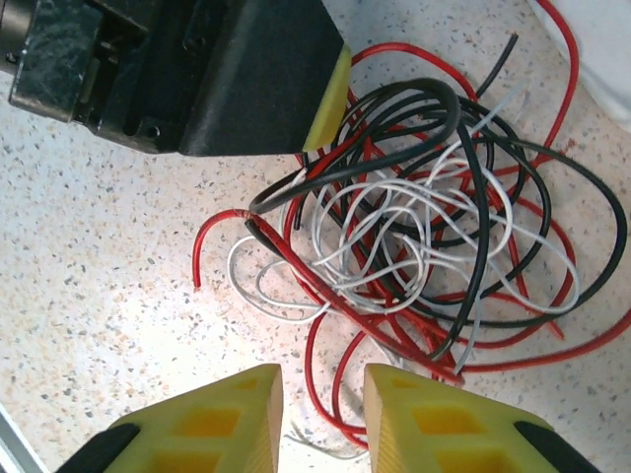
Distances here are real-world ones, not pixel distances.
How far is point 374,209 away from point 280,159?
5.8 cm

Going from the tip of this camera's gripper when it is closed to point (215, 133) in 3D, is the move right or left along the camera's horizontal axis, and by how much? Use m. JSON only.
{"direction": "left", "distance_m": 0.028}

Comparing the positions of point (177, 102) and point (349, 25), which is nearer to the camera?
point (177, 102)

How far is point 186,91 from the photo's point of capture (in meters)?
0.101

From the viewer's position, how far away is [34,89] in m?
0.067

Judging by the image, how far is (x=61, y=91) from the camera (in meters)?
0.070

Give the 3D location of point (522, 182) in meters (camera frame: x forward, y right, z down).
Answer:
(0.185, 0.099, -0.028)

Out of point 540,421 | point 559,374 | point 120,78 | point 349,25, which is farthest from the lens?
point 349,25

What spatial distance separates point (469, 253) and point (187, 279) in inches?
5.66

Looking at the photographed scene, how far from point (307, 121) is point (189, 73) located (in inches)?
1.42

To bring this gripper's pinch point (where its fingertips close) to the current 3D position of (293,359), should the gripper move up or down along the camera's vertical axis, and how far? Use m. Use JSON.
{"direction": "down", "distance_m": 0.024}

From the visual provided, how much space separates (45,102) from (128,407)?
0.173 metres

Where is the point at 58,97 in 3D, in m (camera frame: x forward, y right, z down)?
(0.070, -0.047, -0.026)

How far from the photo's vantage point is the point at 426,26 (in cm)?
20.7

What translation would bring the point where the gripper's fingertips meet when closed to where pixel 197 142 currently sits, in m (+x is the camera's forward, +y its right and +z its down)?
(0.007, -0.032, -0.060)

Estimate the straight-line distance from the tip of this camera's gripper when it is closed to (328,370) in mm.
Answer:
101

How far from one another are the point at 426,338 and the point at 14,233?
22.8 cm

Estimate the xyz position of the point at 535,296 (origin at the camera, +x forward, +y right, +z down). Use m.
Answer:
(0.185, 0.106, 0.027)

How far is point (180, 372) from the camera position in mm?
195

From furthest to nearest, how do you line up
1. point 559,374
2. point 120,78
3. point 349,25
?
1. point 349,25
2. point 559,374
3. point 120,78

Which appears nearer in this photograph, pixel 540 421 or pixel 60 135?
pixel 540 421

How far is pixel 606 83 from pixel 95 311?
27.3cm

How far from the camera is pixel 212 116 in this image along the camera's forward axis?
9.9 cm

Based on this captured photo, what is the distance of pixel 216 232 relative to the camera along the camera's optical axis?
0.202 meters

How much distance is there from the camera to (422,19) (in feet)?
0.680

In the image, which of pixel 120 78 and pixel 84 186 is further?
pixel 84 186

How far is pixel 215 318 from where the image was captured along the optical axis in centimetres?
19.7
